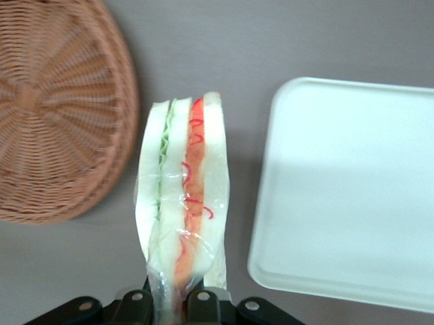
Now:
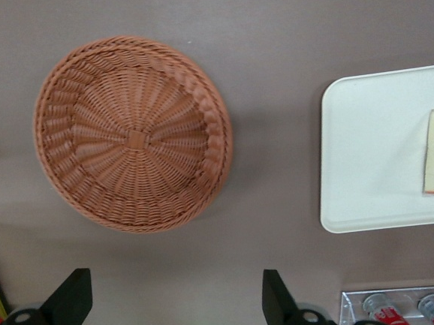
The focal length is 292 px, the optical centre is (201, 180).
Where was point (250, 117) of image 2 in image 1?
hidden
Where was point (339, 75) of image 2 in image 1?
[304, 74]
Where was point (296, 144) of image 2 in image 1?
[233, 155]
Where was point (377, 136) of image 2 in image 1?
[341, 169]
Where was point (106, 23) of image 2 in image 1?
out of view
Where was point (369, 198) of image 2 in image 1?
[319, 251]
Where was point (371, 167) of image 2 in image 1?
[327, 210]
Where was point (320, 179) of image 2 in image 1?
[257, 210]
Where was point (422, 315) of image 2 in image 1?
out of view
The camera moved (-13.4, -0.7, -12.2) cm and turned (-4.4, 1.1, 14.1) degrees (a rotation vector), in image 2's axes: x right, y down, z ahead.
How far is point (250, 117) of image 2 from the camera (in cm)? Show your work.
Same point in image 1: hidden, so can't triangulate
Estimated depth ≈ 46.0 cm
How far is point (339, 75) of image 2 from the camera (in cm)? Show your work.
Same point in image 1: (304, 74)
Lens distortion: small
Without the rotation = (304, 74) rotated by (4.4, -1.1, -14.1) degrees = (269, 27)
Parallax in x = 269 - 339 = -70 px
Pixels from centre = 269 - 201 = 68 px
Depth = (focal length · move right - pixels from centre · move ahead) / parallax = (292 · (-13.4) - 68 · (-12.2)) / (-70) = (-3912.8 - (-829.6)) / (-70) = -3083.2 / (-70) = 44.0 cm
